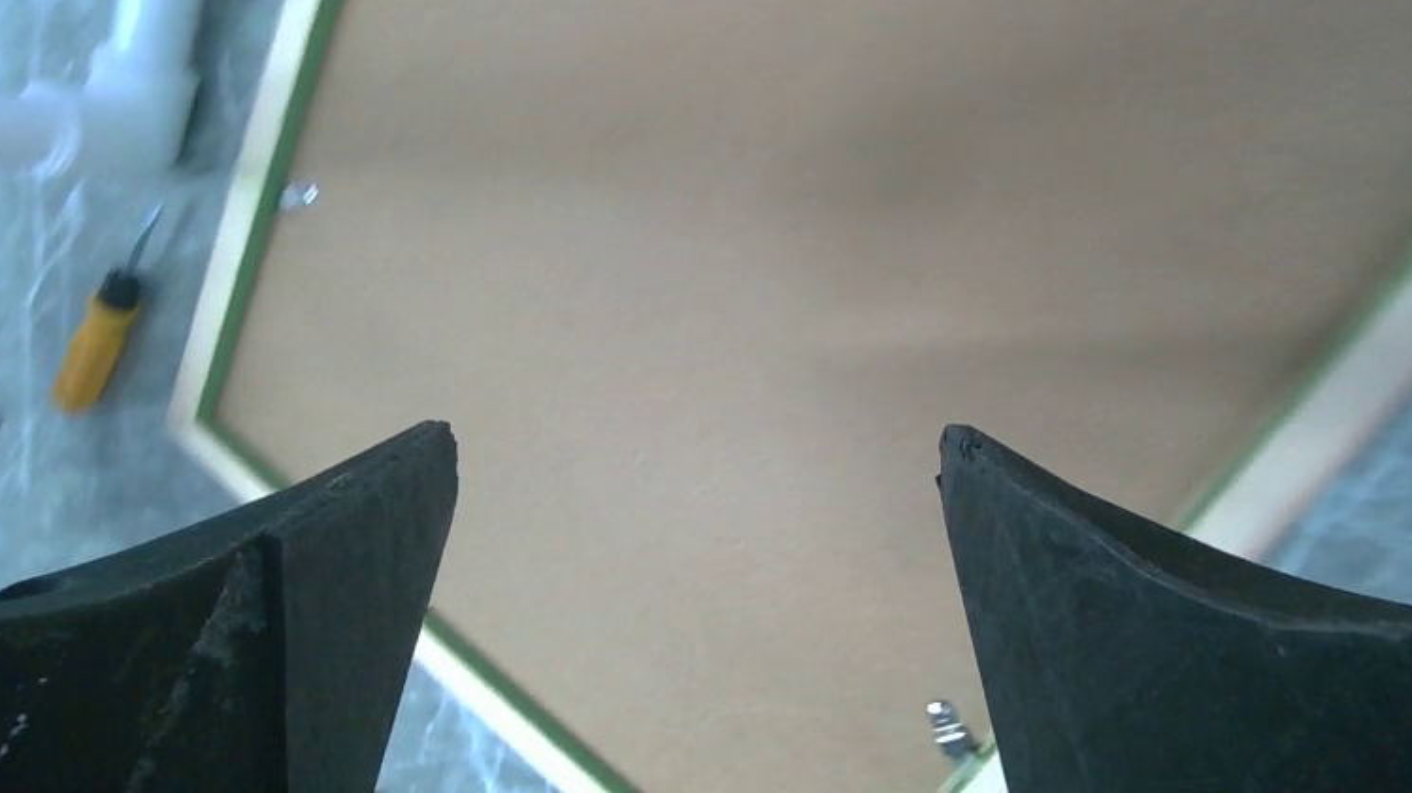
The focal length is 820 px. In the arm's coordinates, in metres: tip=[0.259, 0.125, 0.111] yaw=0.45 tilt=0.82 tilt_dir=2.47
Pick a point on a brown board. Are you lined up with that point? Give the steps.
Brown board: at (813, 172)
Going straight down, the gripper lands at: (851, 354)
Error right in the picture ≈ -0.011 m
Error up in the picture ≈ 0.052 m
Picture right, in the arm's axes = (cos(yaw), sin(yaw)) = (cos(0.45), sin(0.45)) = (0.900, 0.435)
Picture up, in the arm's axes = (-sin(yaw), cos(yaw)) = (-0.435, 0.900)
Move = error right · picture right + error up · picture up = -0.011 · (0.900, 0.435) + 0.052 · (-0.435, 0.900) = (-0.033, 0.042) m
New position = tip + move = (0.259, 0.125) + (-0.033, 0.042) = (0.226, 0.167) m
Length of the move = √((-0.033)² + 0.042²) = 0.053 m
Lined up (within 0.02 m)? 0.053 ≥ 0.02, so no
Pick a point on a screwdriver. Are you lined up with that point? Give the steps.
Screwdriver: at (114, 304)
Going straight down, the gripper lands at: (851, 354)
Error right in the picture ≈ -0.324 m
Error up in the picture ≈ 0.001 m
Picture right, in the arm's axes = (cos(yaw), sin(yaw)) = (cos(0.45), sin(0.45)) = (0.900, 0.435)
Picture up, in the arm's axes = (-sin(yaw), cos(yaw)) = (-0.435, 0.900)
Move = error right · picture right + error up · picture up = -0.324 · (0.900, 0.435) + 0.001 · (-0.435, 0.900) = (-0.292, -0.140) m
New position = tip + move = (0.259, 0.125) + (-0.292, -0.140) = (-0.033, -0.015) m
Length of the move = √((-0.292)² + (-0.140)²) = 0.324 m
Lined up (within 0.02 m)? 0.324 ≥ 0.02, so no
